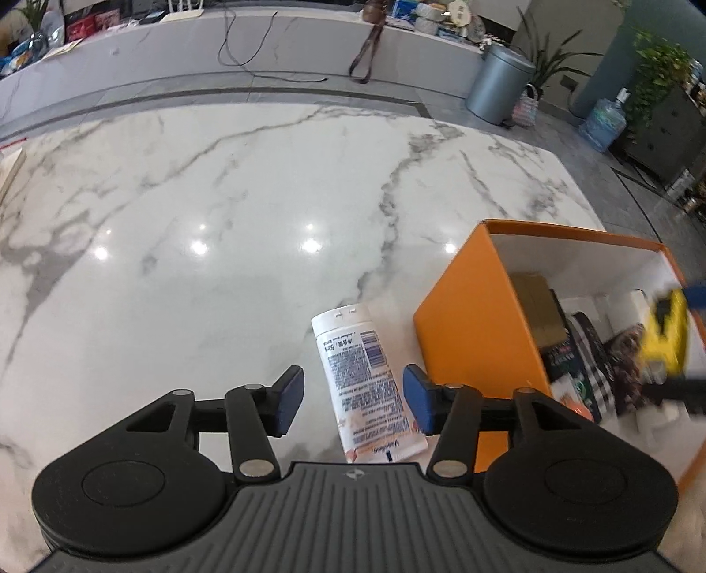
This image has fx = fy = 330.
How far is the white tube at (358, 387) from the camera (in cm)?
22.2
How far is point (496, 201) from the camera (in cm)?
38.6
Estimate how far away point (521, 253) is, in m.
0.208
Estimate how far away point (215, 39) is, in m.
1.061
